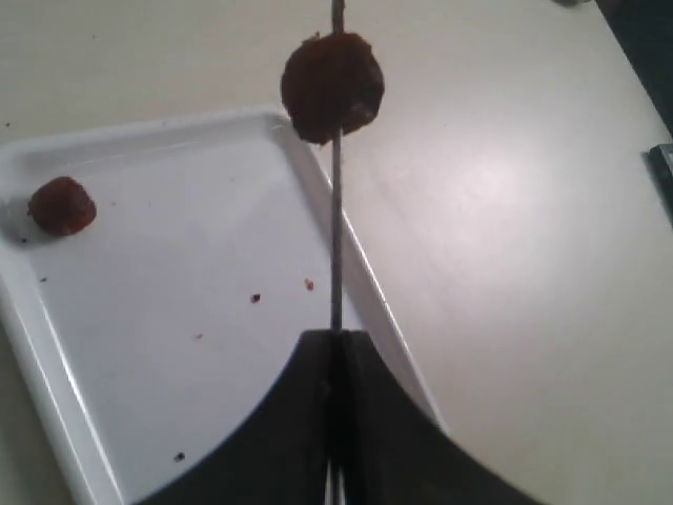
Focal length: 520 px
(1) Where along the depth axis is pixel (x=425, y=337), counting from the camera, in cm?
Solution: 36.4 cm
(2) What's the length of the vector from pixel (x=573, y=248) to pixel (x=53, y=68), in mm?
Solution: 472 mm
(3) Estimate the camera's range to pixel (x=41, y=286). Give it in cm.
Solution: 23.4 cm
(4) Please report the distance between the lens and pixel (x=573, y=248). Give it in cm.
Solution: 52.3 cm
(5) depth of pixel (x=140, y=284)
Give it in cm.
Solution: 25.9 cm
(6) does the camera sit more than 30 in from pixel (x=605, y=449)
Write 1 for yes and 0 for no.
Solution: 0
